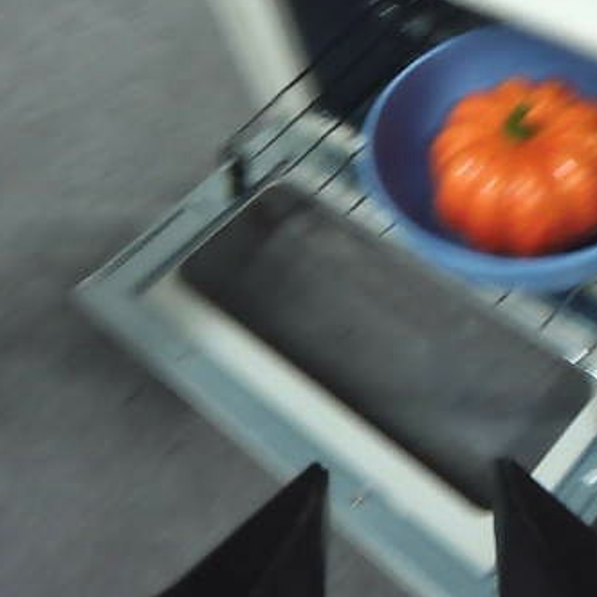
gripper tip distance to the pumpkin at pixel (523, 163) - 8.9 inches.
